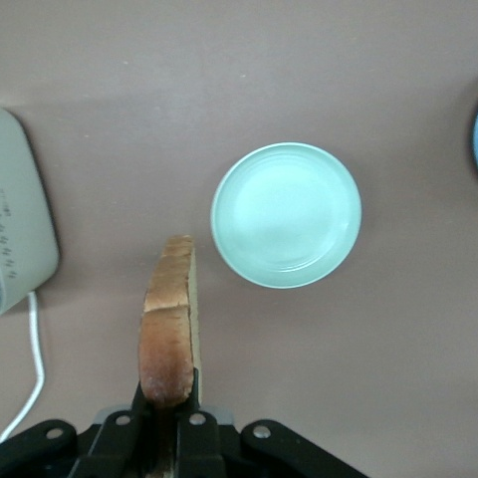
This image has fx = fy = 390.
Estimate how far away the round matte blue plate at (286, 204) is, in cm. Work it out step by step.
Actual size ≈ 20.3 cm
Edges: (211, 215), (360, 215)
Apparent size = 360 - 211 = 149 px
Distance = focal length * actual size / apparent size = 390 * 20.3 / 149 = 53.1 cm
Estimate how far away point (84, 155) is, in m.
0.54
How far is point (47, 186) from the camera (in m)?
0.55
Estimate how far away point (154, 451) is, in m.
0.13
